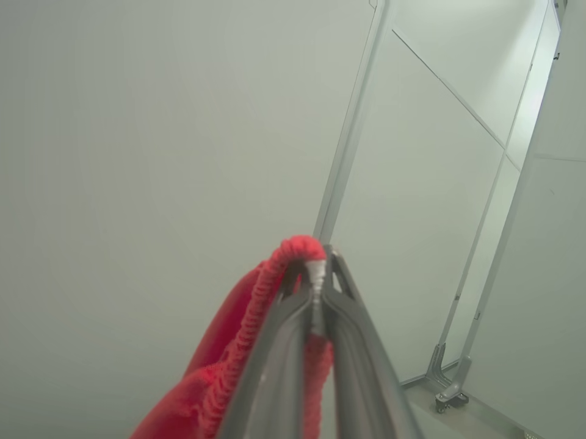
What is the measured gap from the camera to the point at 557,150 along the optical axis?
105.1cm

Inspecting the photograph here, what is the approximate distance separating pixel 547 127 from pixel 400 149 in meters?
0.747

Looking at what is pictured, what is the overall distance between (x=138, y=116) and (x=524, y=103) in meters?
1.465

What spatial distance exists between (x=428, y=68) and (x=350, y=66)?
12.09 inches

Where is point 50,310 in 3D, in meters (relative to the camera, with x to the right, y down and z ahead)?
(-0.364, 0.136, 0.463)

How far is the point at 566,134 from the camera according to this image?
1.037m

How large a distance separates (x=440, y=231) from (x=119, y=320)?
3.378 feet

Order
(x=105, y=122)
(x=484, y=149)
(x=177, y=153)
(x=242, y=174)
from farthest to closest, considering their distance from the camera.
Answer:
1. (x=484, y=149)
2. (x=242, y=174)
3. (x=177, y=153)
4. (x=105, y=122)

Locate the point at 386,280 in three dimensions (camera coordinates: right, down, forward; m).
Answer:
(0.311, 0.203, 0.969)

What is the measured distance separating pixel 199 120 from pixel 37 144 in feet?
0.742

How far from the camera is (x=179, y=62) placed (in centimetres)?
49.8

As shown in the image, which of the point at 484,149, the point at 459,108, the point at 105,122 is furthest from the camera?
the point at 484,149

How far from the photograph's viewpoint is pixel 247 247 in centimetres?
65.5

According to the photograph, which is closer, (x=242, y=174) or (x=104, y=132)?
(x=104, y=132)

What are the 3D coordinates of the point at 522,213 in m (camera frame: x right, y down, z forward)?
(0.913, -0.028, 1.106)

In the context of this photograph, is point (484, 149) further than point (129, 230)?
Yes

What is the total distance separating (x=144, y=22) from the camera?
0.457 m

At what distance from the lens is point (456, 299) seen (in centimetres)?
129.5

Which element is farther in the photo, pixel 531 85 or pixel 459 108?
pixel 531 85

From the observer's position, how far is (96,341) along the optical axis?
51.0cm

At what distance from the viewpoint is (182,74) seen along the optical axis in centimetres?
50.4

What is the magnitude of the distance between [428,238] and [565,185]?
1.825ft

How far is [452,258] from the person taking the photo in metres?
1.197
